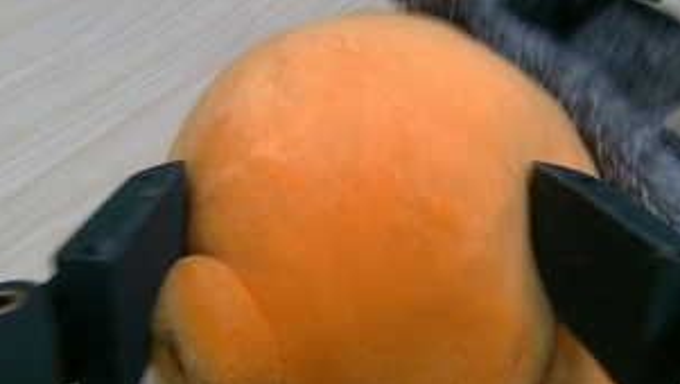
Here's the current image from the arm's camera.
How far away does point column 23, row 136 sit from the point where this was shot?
Approximately 0.216 m

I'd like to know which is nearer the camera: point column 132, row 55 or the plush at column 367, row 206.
The plush at column 367, row 206

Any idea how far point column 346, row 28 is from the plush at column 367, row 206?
Approximately 0.039 m

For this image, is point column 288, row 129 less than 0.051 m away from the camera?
No

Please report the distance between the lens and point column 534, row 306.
Approximately 0.087 m

